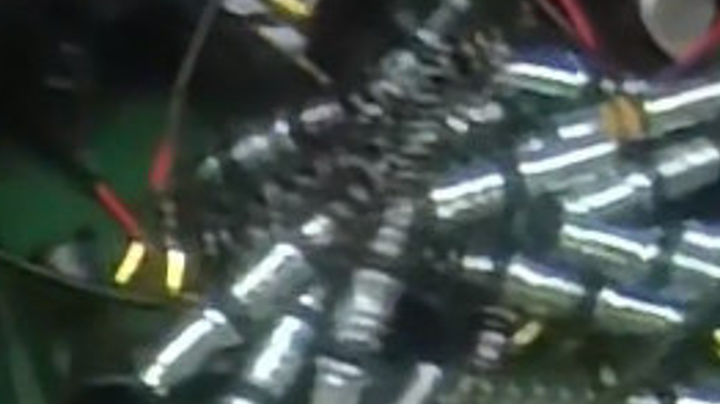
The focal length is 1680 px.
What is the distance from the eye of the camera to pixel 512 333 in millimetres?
360

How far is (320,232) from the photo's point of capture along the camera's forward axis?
339 millimetres

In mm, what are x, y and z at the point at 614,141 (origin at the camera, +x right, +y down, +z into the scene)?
(54, -13, 363)

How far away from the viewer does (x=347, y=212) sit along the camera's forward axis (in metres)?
0.35

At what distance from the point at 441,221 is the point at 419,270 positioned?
1.1cm

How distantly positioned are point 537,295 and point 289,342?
53 mm

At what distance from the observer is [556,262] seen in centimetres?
35.5

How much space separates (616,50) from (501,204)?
0.06 m

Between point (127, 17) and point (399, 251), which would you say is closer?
point (399, 251)

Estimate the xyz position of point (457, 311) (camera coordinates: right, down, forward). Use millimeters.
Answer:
(21, 23, 357)

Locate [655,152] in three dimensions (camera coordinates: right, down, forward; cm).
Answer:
(6.3, -1.0, 36.8)

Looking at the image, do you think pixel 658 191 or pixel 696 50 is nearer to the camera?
pixel 658 191

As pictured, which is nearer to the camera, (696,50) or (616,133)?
(616,133)

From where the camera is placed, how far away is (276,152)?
35.7 centimetres

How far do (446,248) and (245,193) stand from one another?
4.5 centimetres

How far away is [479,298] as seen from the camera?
14.09 inches

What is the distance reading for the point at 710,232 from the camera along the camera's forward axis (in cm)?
36.7

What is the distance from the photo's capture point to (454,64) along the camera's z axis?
1.271 feet

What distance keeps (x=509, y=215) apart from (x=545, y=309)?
0.069 ft

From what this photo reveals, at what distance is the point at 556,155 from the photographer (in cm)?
36.1

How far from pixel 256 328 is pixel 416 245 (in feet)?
0.12
